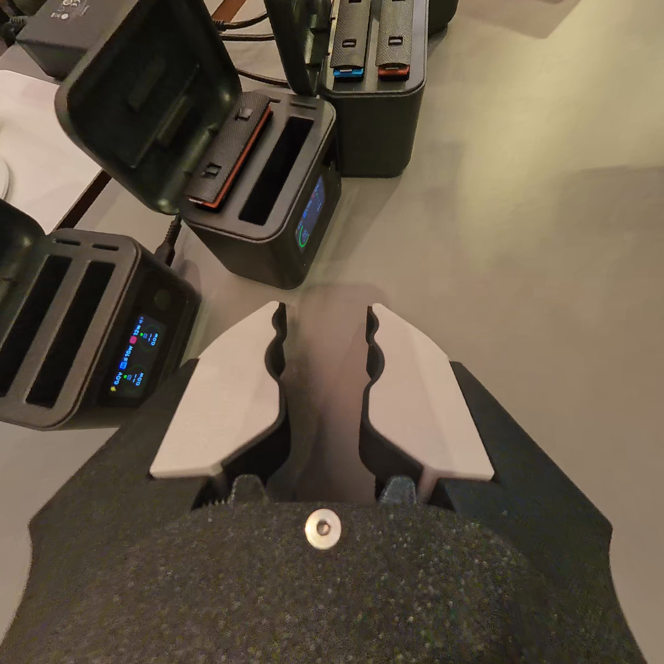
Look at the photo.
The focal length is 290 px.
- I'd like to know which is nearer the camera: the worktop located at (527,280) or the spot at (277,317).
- It looks like the spot at (277,317) is nearer.
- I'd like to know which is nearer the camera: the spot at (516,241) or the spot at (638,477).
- It looks like the spot at (638,477) is nearer.
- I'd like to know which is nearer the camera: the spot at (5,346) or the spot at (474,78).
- It looks like the spot at (5,346) is nearer.
